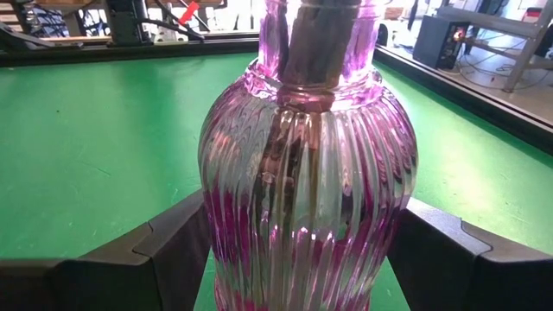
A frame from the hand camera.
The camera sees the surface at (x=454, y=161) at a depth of 22 centimetres.
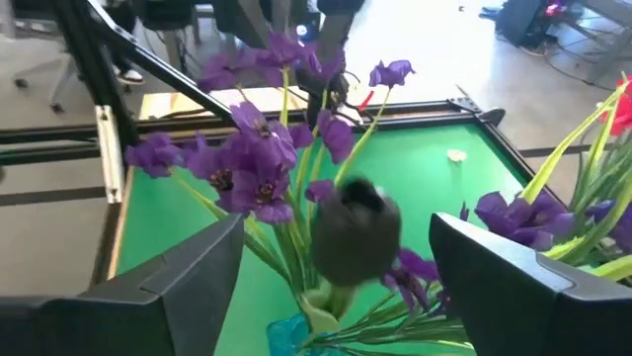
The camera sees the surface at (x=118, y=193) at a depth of 51 centimetres.
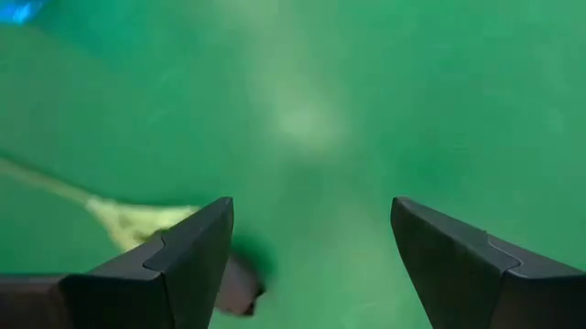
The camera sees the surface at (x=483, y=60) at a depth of 16 centimetres.
